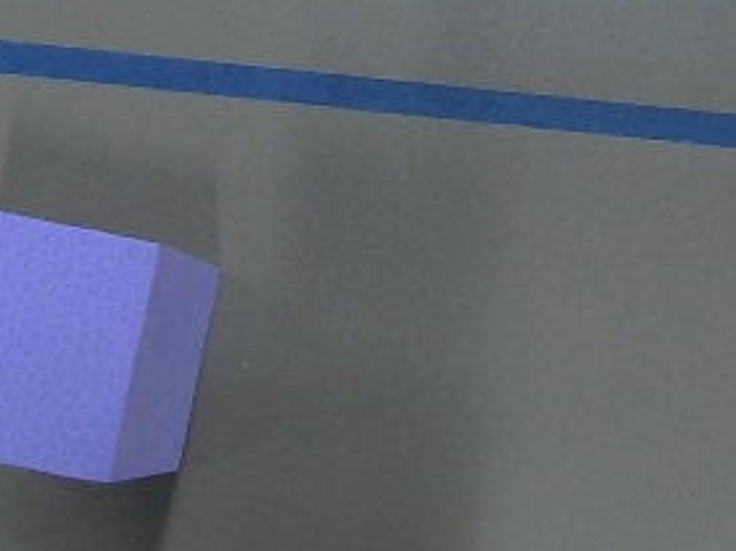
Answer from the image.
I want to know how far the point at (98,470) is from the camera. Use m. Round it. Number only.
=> 0.31
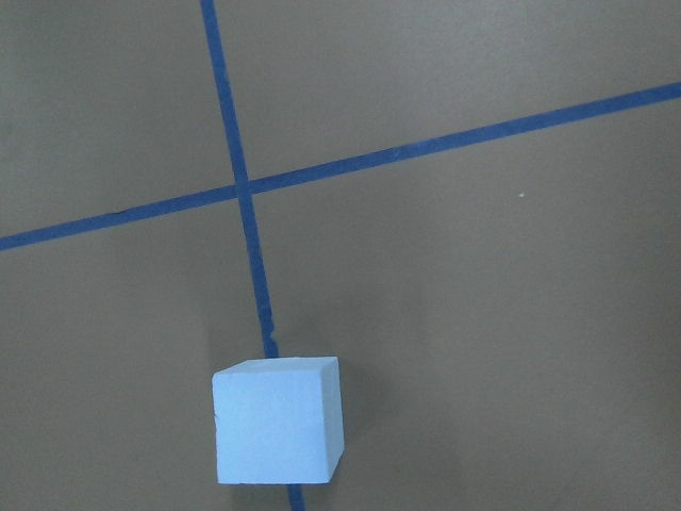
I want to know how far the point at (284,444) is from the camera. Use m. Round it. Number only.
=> 0.26
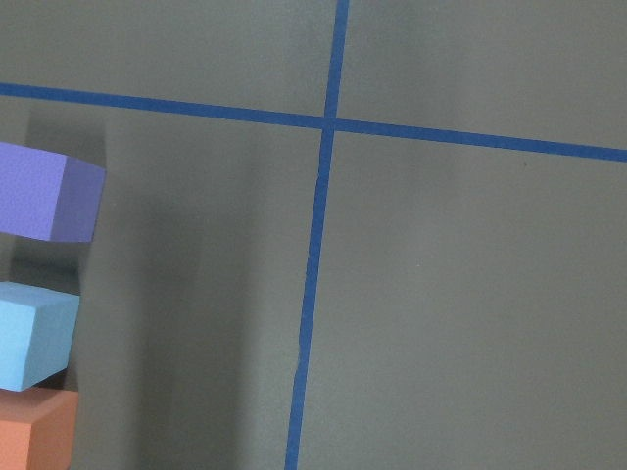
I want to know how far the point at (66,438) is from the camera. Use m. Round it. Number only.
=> 0.35
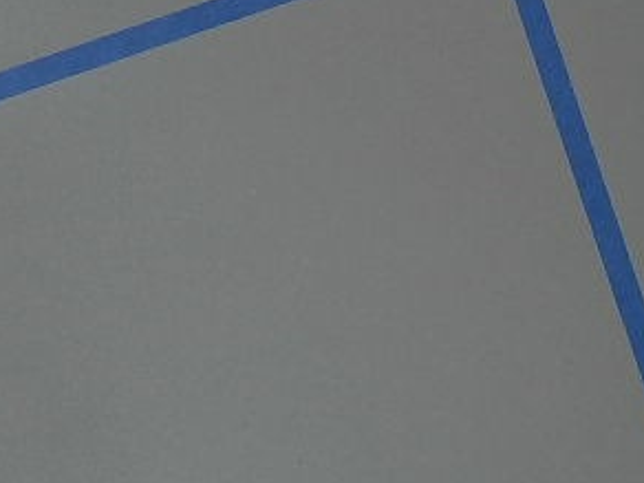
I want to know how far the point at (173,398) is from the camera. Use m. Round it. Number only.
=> 0.39
